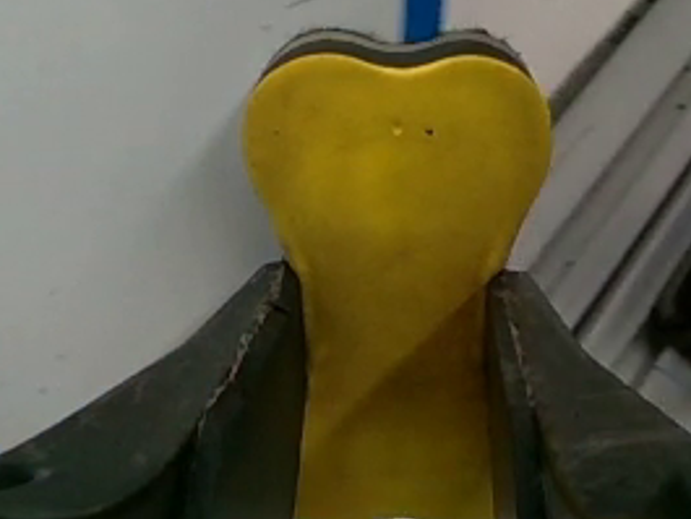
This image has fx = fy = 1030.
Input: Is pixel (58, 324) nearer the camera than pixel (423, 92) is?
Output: No
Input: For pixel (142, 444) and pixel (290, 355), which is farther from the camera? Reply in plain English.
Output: pixel (290, 355)
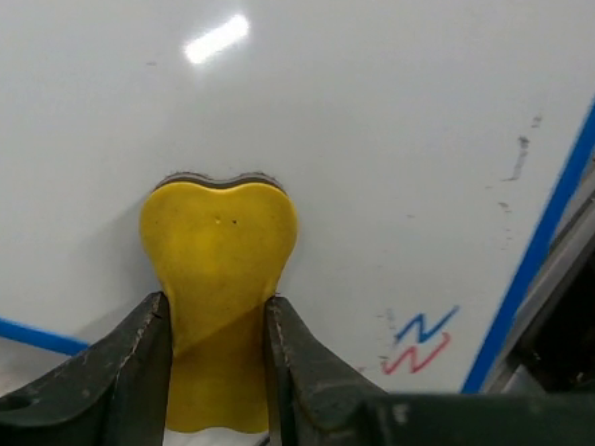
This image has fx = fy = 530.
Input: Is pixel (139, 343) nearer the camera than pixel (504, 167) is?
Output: Yes
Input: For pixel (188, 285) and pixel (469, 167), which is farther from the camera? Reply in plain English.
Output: pixel (469, 167)
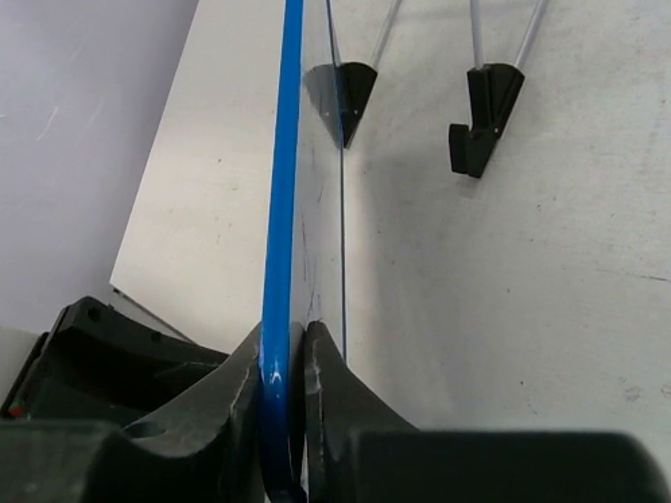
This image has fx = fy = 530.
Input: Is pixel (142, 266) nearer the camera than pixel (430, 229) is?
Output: No
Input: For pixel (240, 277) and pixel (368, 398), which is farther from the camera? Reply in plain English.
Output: pixel (240, 277)
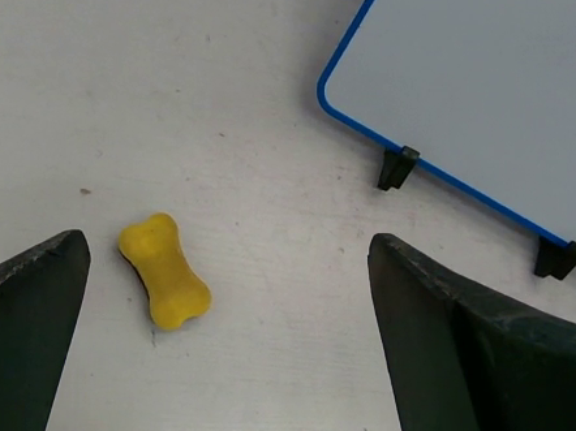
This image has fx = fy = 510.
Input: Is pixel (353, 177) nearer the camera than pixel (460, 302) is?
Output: No
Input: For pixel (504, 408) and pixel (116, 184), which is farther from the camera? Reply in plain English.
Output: pixel (116, 184)
